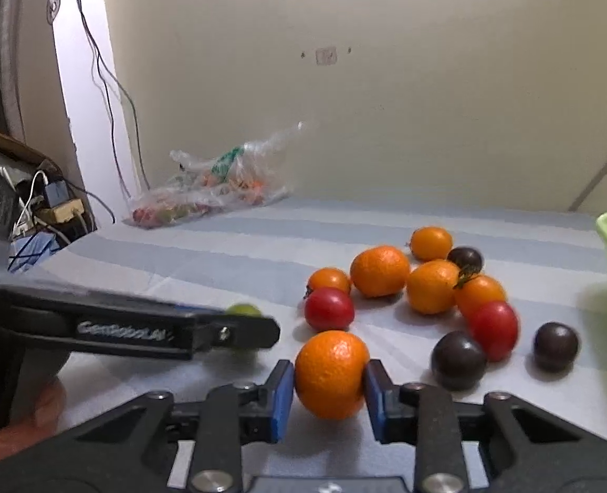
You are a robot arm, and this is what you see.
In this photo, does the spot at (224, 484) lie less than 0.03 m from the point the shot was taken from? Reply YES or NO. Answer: NO.
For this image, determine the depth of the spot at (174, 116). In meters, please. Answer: 0.744 m.
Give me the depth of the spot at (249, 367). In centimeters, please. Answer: 22.5 cm.
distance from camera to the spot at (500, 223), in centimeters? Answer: 38.6 cm.
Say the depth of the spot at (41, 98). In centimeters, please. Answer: 78.8 cm.
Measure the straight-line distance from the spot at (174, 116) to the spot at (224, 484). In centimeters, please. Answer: 79.7 cm.
